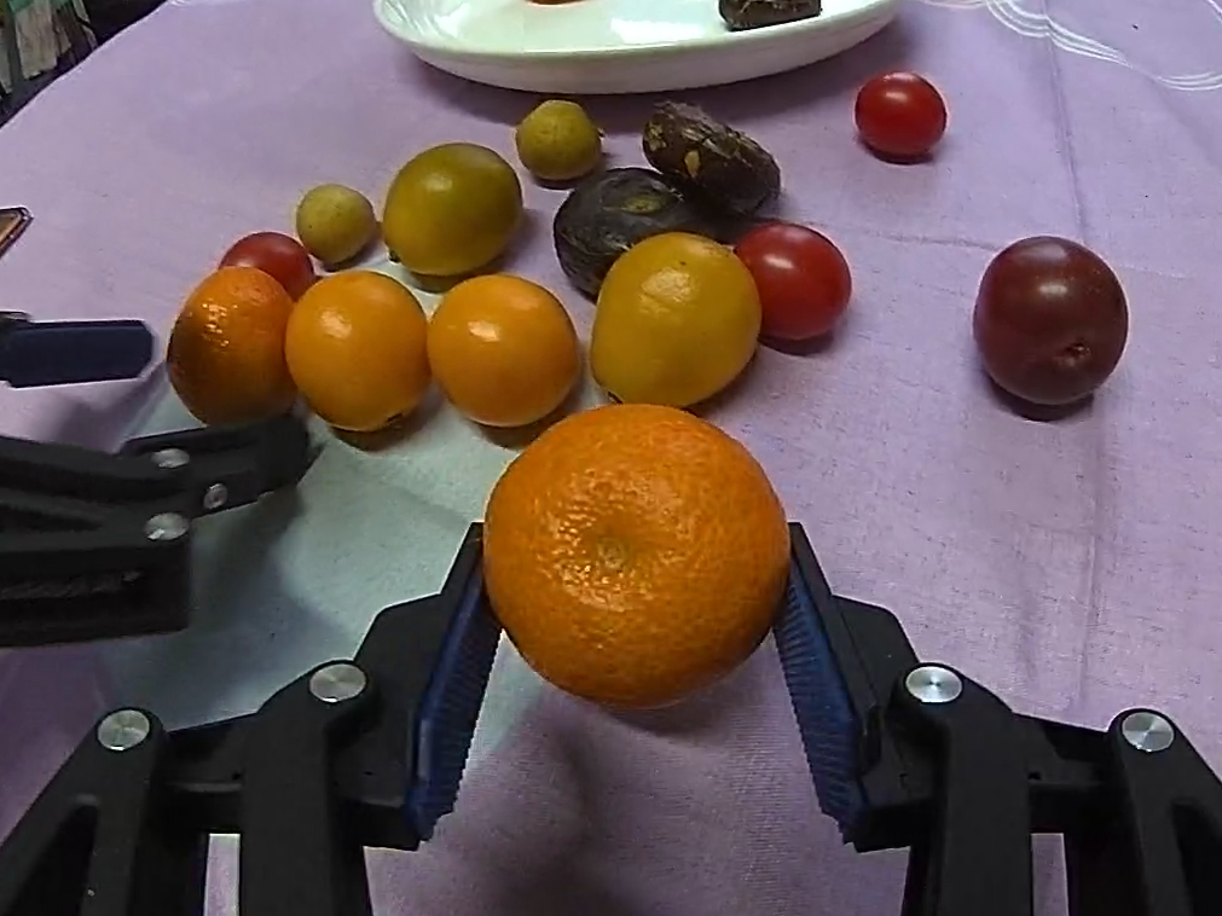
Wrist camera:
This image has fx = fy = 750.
Please tell me the depth of the dark brown fruit at 705,155 as seen from the camera.
191 mm
Planning a pinch grasp on the dark brown fruit at 705,155: how wide is it?
21 mm
Does the orange at 637,537 fit in 20 mm of space side to side?
Nope
What's the range from the camera to the orange at 637,537?
94 mm
How far does the red fruit at 1047,319 lie from the point of view of this shot?
144 mm
